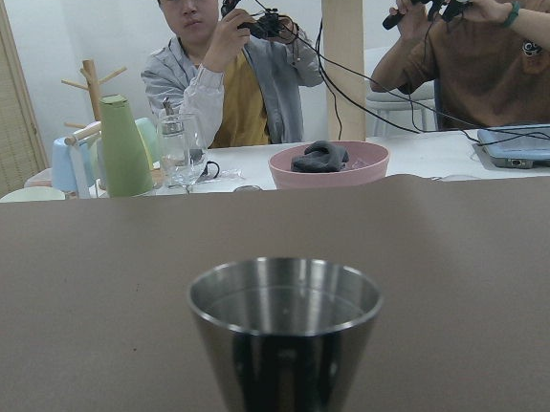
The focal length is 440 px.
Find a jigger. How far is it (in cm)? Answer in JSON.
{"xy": [273, 372], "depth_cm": 15.5}
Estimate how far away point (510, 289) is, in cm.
32.2
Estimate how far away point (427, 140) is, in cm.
110.1
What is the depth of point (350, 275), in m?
0.220
